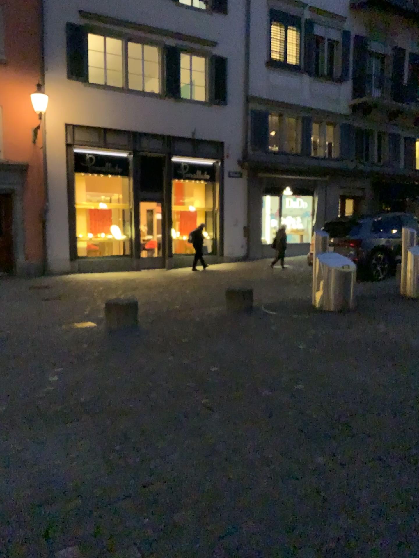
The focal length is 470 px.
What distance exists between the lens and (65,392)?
403cm

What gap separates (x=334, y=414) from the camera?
11.1ft

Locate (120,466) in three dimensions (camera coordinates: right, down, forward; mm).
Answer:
(-507, 1110, 2676)

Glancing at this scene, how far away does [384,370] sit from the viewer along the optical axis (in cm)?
431

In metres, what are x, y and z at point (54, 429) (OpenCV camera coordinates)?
(-1.07, 1.08, 3.23)

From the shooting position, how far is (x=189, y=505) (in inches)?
89.2

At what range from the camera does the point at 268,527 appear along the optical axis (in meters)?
2.08

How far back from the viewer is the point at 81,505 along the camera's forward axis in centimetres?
229

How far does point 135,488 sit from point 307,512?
88cm

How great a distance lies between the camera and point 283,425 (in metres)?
3.21

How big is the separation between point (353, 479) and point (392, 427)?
801mm

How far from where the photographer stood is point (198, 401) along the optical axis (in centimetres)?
376

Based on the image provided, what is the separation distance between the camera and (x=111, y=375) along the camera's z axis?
14.9 feet

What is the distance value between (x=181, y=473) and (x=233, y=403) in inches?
45.7

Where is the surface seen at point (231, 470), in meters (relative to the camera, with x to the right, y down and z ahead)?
(0.13, 1.10, 2.59)
